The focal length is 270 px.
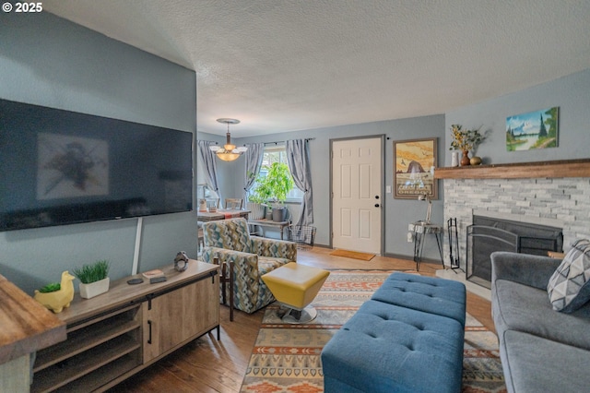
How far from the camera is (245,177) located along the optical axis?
6262 mm

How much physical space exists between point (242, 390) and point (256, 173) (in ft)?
15.5

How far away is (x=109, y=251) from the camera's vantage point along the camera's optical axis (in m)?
2.01

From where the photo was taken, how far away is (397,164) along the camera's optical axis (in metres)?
4.56

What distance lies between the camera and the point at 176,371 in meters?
1.91

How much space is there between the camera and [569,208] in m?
2.68

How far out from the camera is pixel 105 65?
1964 millimetres

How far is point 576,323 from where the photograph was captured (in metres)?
1.60

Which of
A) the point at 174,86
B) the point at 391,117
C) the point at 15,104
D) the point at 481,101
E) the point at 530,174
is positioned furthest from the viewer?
the point at 391,117

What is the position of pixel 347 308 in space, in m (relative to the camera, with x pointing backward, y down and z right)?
(-2.81, 1.16, 0.54)

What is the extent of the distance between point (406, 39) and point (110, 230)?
8.58ft

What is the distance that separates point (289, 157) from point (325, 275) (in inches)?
134

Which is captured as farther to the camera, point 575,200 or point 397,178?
point 397,178

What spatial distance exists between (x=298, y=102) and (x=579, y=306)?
3.24 metres

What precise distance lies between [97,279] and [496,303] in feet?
8.95

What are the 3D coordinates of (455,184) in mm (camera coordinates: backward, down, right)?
(-3891, -166, 2313)

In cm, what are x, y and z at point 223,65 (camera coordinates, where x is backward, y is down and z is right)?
(-245, -119, -65)

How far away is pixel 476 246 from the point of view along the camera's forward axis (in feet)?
11.9

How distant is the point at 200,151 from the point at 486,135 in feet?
16.1

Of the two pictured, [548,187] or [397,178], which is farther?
[397,178]

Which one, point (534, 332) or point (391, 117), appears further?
point (391, 117)

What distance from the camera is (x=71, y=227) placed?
5.96ft

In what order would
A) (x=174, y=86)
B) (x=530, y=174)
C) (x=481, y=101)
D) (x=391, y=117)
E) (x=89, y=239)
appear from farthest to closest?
(x=391, y=117) > (x=481, y=101) > (x=530, y=174) > (x=174, y=86) > (x=89, y=239)
